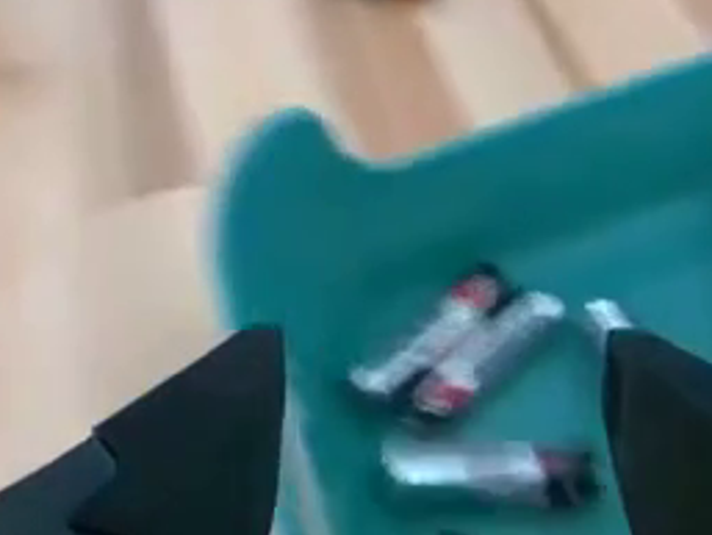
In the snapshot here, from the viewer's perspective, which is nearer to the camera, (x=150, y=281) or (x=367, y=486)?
(x=367, y=486)

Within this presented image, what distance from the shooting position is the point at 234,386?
0.087 metres

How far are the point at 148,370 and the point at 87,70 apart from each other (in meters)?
0.135

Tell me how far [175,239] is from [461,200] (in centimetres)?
10.1

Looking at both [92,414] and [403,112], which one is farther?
[403,112]

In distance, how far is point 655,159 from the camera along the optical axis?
0.807 feet

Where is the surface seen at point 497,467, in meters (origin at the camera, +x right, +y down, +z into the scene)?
(0.035, 0.049, 0.222)

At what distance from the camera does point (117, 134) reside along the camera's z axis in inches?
12.53

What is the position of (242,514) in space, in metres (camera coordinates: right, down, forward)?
(-0.010, 0.022, 0.081)

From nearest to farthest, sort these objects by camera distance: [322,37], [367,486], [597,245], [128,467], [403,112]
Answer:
[128,467] → [367,486] → [597,245] → [403,112] → [322,37]

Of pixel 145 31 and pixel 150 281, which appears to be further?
pixel 145 31

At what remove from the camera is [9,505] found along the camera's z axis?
2.60 inches

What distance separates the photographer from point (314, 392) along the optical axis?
222 millimetres

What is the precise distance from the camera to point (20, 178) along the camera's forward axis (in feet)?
1.030

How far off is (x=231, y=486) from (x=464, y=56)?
0.853ft

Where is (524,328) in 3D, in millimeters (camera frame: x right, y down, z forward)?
(45, 16, 238)

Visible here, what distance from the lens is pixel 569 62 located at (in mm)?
307

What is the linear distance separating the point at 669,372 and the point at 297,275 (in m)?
0.136

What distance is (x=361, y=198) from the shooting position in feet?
0.736

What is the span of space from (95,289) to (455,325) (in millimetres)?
116

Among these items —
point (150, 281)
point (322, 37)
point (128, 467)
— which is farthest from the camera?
point (322, 37)

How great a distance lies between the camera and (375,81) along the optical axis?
0.315 meters
